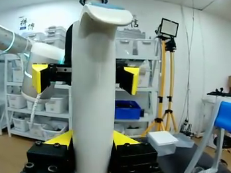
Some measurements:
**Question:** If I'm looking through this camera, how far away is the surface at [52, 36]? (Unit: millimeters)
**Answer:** 1751 mm

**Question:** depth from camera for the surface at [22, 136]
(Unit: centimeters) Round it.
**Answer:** 190 cm

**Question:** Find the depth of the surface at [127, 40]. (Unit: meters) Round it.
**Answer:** 1.82 m

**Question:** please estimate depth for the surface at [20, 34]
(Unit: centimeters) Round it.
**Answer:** 219 cm

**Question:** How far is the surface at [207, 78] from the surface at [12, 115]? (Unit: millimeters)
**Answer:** 3864 mm

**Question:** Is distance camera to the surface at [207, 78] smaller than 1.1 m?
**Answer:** no

